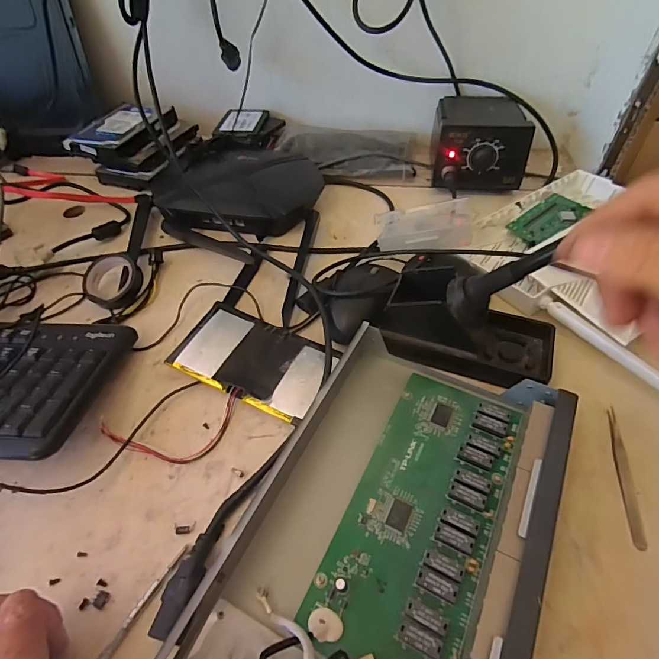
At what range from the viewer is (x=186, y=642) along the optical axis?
25.2 centimetres

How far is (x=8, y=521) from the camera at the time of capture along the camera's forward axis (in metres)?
0.311

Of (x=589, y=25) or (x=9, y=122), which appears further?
(x=9, y=122)

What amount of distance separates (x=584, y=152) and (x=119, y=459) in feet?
2.357

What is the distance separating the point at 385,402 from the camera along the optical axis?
1.218 feet

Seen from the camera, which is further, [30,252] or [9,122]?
[9,122]

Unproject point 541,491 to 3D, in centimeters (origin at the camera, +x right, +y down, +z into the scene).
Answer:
(13.9, 10.6, 27.2)

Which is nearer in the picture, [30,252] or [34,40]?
[30,252]

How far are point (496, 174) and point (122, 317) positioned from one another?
477 millimetres

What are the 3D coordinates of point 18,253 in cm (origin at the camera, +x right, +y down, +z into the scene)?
(-35.1, -8.6, 46.9)

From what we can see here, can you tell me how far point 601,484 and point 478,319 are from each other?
0.151 m

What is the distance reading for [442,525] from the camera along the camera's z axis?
28.2 centimetres

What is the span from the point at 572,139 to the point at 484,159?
20.5cm

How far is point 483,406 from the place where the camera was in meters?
0.338

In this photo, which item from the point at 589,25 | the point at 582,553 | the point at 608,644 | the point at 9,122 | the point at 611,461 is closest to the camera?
the point at 608,644

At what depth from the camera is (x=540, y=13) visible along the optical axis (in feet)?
1.726

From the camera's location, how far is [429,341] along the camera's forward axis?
373 millimetres

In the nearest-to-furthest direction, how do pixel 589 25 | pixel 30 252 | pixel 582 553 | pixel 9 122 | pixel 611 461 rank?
pixel 582 553 → pixel 611 461 → pixel 30 252 → pixel 589 25 → pixel 9 122

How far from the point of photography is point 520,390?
1.095 feet

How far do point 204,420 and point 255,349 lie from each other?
0.253ft

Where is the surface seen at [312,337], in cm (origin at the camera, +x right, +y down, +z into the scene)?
(-1.7, 0.8, 40.5)

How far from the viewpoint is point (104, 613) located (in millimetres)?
272

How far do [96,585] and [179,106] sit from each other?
61.5 cm
